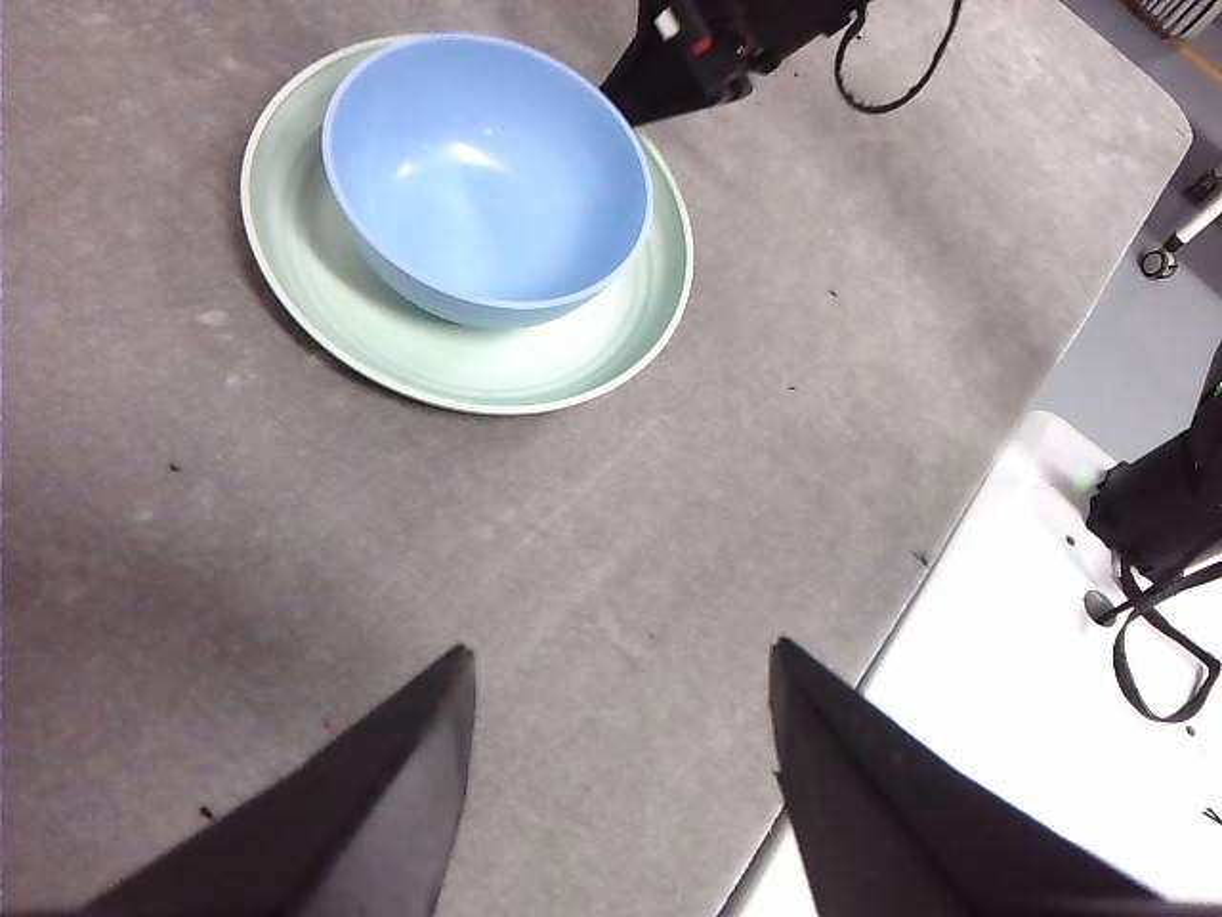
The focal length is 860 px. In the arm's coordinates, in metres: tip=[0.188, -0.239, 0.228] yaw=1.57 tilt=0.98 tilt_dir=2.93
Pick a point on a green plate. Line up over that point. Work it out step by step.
Green plate: pixel (566, 362)
Spot straight below the gripper: (444, 885)
Error right in the picture ~ 0.028 m
Error up in the picture ~ 0.218 m
Picture right, in the arm's axes = (cos(yaw), sin(yaw)) = (cos(1.57), sin(1.57)) = (0.001, 1.000)
Picture up, in the arm's axes = (-sin(yaw), cos(yaw)) = (-1.000, 0.001)
Move = error right * picture right + error up * picture up = 0.028 * (0.001, 1.000) + 0.218 * (-1.000, 0.001) = (-0.218, 0.028) m
Goal = tip + move = (0.188, -0.239) + (-0.218, 0.028) = (-0.030, -0.211) m
Distance to move = sqrt((-0.218)**2 + 0.028**2) = 0.220 m
Lined up already (within 0.02 m)? 0.220 >= 0.02, so no
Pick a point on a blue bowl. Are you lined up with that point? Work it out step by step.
Blue bowl: pixel (489, 176)
Spot straight below the gripper: (444, 885)
Error right in the picture ~ -0.018 m (measured in the arm's xy plane; from this camera angle, the point appears right of the landing spot)
Error up in the picture ~ 0.309 m
Picture right, in the arm's axes = (cos(yaw), sin(yaw)) = (cos(1.57), sin(1.57)) = (0.001, 1.000)
Picture up, in the arm's axes = (-sin(yaw), cos(yaw)) = (-1.000, 0.001)
Move = error right * picture right + error up * picture up = -0.018 * (0.001, 1.000) + 0.309 * (-1.000, 0.001) = (-0.309, -0.018) m
Goal = tip + move = (0.188, -0.239) + (-0.309, -0.018) = (-0.121, -0.257) m
Distance to move = sqrt((-0.309)**2 + (-0.018)**2) = 0.310 m
Lined up (within 0.02 m)? 0.310 >= 0.02, so no
